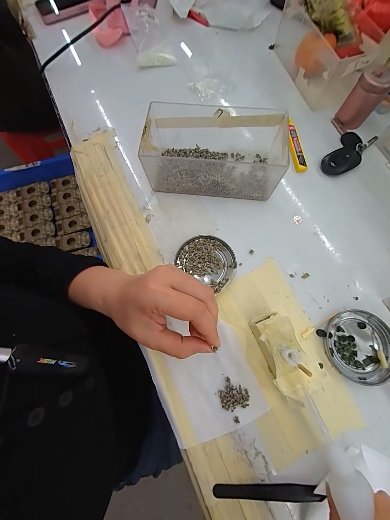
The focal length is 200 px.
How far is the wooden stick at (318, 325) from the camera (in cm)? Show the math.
Opposite edges: (303, 338), (336, 312)
Actual size ≈ 5.2 cm
Size in the image = √((336 − 303)² + (338 − 312)²) = 42 px
Depth = focal length × actual size ÷ size in the image = 200 × 5.2 ÷ 42 = 24.8 cm
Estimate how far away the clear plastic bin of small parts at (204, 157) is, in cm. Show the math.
Opposite edges: (138, 147), (289, 159)
Actual size ≈ 21.3 cm
Size in the image = √((289 − 138)² + (159 − 147)²) = 151 px
Depth = focal length × actual size ÷ size in the image = 200 × 21.3 ÷ 151 = 28.2 cm
